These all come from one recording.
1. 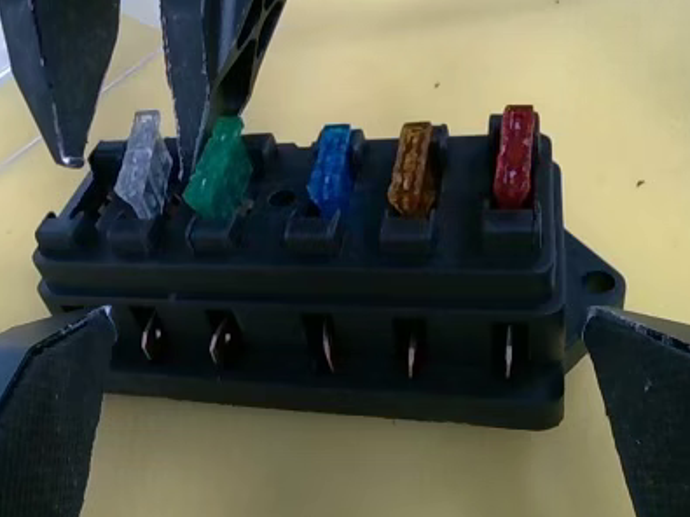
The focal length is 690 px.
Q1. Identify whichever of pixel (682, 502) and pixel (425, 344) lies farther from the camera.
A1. That's pixel (425, 344).

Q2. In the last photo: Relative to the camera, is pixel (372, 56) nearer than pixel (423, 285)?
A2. No

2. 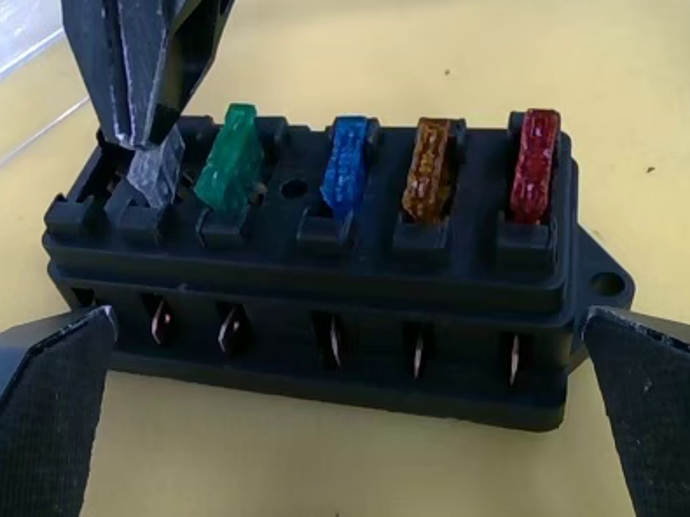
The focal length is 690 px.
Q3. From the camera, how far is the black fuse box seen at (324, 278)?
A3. It's about 0.111 meters away.

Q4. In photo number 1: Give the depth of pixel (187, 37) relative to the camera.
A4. Looks like 0.109 meters.

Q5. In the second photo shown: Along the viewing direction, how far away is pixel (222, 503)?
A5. Somewhere near 0.115 meters.

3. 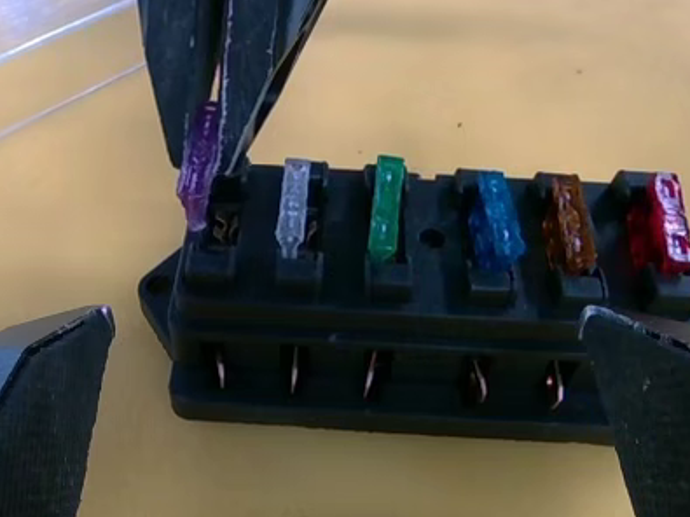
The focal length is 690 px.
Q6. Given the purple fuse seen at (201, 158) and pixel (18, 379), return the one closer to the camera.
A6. Pixel (18, 379), it seems.

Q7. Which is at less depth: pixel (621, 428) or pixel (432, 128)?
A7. Pixel (621, 428), it seems.

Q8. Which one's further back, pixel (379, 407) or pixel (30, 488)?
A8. I'd go with pixel (379, 407).

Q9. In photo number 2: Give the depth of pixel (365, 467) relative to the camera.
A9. It's 0.118 meters away.

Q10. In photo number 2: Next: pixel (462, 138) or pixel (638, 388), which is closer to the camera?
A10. The closer one is pixel (638, 388).

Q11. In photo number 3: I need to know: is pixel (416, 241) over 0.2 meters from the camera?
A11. No

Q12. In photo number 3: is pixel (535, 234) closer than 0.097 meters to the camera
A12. No

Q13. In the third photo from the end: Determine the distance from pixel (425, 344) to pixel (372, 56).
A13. Around 0.100 meters, point to point.

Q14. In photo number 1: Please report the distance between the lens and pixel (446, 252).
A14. Pixel (446, 252) sits about 0.108 meters away.

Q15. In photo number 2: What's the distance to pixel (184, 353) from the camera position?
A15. About 0.127 meters from the camera.

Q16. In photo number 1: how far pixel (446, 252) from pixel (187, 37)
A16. Roughly 0.053 meters in a straight line.

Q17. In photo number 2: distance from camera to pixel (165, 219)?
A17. Pixel (165, 219) sits about 0.118 meters away.

